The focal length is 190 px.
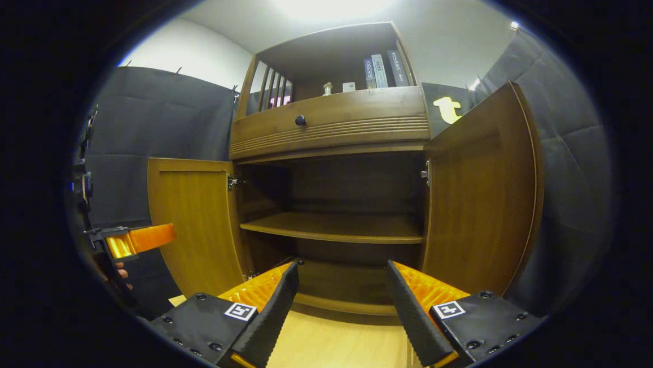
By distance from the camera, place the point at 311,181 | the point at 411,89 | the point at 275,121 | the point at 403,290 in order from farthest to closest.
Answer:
the point at 311,181 → the point at 275,121 → the point at 411,89 → the point at 403,290

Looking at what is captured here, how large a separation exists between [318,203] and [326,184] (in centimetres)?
10.4

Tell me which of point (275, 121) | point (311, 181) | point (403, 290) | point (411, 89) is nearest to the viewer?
point (403, 290)

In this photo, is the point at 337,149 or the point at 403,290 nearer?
the point at 403,290

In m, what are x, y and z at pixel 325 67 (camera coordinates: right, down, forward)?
(-0.017, -0.564, 0.626)

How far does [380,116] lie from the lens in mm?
391

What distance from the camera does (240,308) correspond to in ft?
0.21

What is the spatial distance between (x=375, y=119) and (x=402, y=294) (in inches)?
15.95

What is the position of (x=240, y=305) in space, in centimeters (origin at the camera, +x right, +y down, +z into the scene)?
(-4.7, 7.0, 6.6)

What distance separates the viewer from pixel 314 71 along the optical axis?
65.6 centimetres

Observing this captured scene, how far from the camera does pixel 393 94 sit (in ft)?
1.24

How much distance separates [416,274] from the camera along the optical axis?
103mm

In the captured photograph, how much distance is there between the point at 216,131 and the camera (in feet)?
3.55

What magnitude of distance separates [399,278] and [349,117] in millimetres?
411

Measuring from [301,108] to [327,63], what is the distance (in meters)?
0.35

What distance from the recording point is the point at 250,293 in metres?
0.09

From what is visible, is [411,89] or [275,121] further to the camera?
[275,121]

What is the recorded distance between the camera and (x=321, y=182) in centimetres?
81.4

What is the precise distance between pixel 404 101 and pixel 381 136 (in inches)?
4.78

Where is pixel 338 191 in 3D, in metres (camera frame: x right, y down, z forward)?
(0.052, 0.040, 0.798)

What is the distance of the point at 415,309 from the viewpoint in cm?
6.4

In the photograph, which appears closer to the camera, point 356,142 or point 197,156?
point 356,142

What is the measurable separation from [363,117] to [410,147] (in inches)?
5.46
